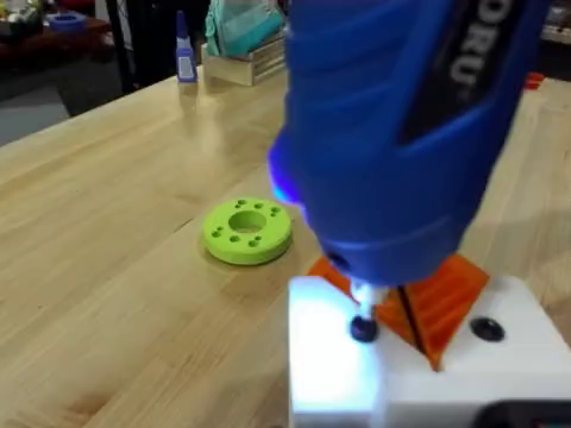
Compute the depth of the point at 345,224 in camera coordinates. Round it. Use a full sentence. Along the camera's viewing axis, the point at 345,224 is 11 cm out.
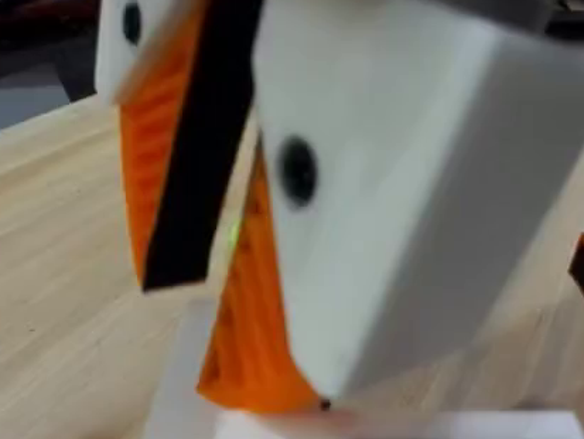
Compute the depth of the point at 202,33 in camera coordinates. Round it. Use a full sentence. Along the camera's viewing axis, the point at 202,33 is 11 cm out.
